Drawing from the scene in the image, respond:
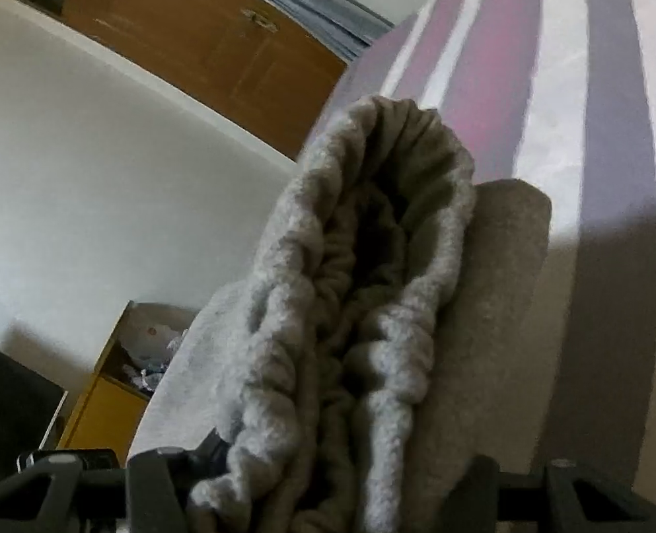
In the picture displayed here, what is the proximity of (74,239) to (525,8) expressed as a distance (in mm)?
2185

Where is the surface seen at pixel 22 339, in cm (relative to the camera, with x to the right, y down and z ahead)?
(-137.1, 29.6, 188.2)

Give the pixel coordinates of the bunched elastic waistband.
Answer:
(380, 263)

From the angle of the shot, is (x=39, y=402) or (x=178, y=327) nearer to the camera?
(x=39, y=402)

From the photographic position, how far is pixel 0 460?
1.417 m

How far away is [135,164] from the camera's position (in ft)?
7.721

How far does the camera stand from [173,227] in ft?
7.767

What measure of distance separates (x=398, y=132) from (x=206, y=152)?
2.613 meters

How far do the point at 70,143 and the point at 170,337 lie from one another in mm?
1162

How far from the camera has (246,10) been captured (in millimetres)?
1894

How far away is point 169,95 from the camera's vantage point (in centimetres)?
251.9

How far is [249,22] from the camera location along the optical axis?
6.382ft

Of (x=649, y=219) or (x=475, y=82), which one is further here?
(x=475, y=82)

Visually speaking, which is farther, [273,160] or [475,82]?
[273,160]

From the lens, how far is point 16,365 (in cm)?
157.9

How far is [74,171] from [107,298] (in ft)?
2.225

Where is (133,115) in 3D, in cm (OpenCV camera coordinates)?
(-103.3, -83.0, 241.7)

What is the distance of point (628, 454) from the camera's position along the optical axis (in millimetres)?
141
